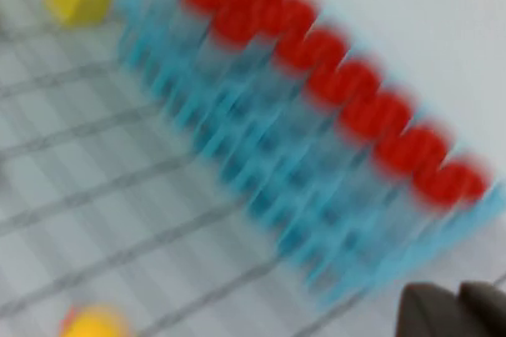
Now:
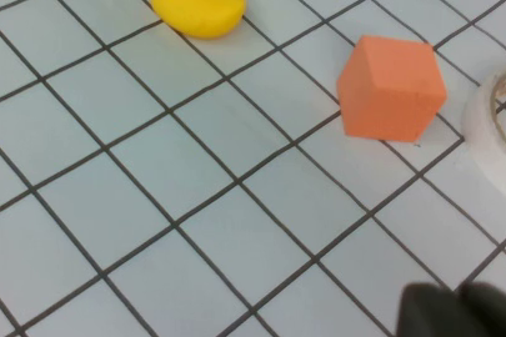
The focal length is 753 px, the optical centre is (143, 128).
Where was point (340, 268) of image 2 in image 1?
out of view
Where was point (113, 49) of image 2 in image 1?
out of view
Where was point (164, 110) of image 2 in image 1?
out of view
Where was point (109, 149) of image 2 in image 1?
out of view
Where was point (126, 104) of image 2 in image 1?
out of view
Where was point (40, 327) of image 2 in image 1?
out of view
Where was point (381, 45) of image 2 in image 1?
out of view
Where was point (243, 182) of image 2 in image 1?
out of view
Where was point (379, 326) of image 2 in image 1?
out of view
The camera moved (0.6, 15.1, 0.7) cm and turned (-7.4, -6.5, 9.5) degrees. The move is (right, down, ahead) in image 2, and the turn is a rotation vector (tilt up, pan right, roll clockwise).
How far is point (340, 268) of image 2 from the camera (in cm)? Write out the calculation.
In image 1: out of view, so can't triangulate
Depth by eye ≈ 33.4 cm
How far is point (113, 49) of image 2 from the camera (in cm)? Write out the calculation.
In image 1: out of view, so can't triangulate
Depth by eye ≈ 38.7 cm
